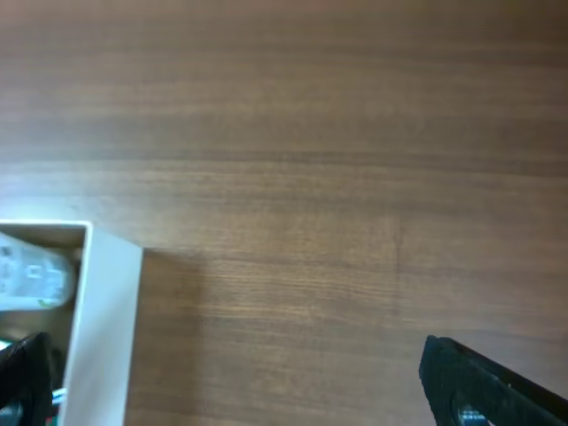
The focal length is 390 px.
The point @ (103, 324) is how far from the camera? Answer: Approx. 27.7 centimetres.
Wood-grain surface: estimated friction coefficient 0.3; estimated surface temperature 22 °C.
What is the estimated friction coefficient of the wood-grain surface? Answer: The estimated friction coefficient of the wood-grain surface is 0.3.
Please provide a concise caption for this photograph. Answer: An open white box holding several items rests on a brown wood-grain surface.
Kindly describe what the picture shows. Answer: The picture shows a wood-grain surface viewed from above, with part of an open box containing a translucent, whitish object at the left and dark gripper fingers at the lower corners.
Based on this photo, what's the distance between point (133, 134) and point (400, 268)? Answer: Approx. 30.0 centimetres.
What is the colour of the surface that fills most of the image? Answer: The surface is brown.
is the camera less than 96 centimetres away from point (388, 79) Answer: Yes.
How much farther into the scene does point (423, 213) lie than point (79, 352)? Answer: Approx. 12.3 centimetres.
